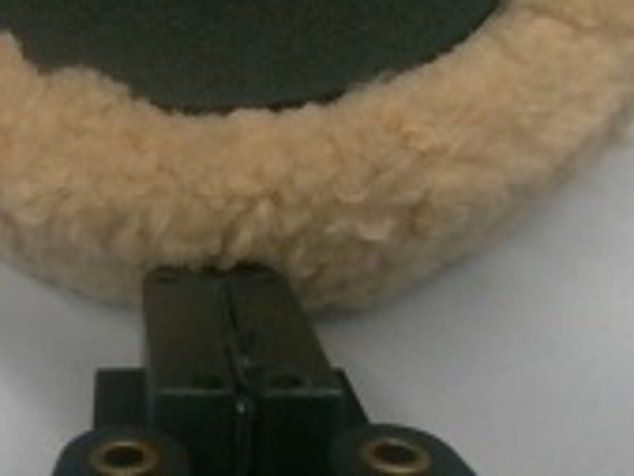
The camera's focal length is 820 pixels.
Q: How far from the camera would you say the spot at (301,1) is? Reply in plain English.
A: The camera is separated from the spot at (301,1) by 11.4cm.
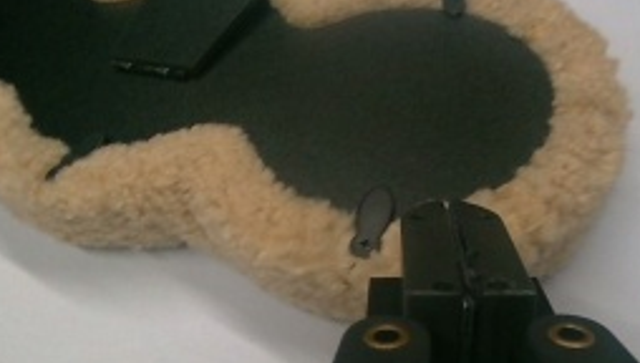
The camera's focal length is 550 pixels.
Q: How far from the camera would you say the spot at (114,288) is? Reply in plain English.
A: The camera is separated from the spot at (114,288) by 17.1cm.
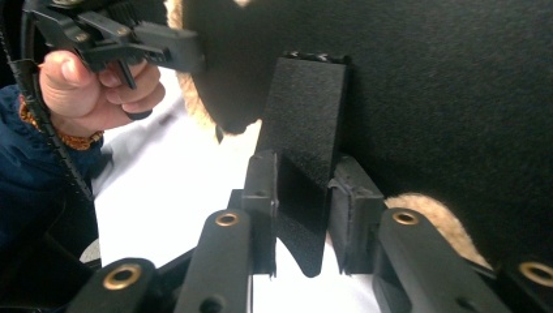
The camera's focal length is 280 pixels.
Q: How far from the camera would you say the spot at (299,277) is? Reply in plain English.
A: The camera is separated from the spot at (299,277) by 13.1cm.
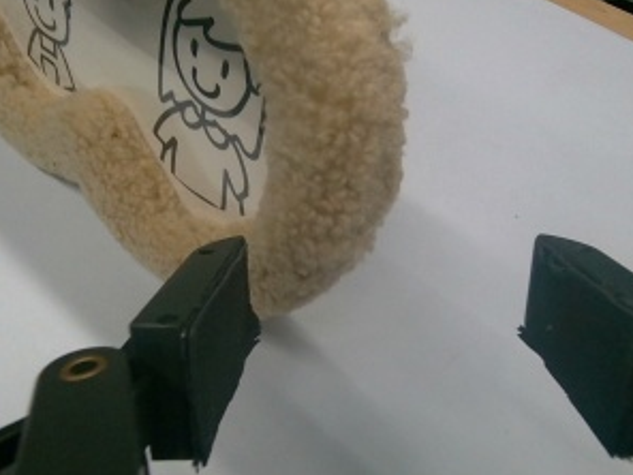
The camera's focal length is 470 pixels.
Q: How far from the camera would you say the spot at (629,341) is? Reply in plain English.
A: The camera is separated from the spot at (629,341) by 6.6cm.
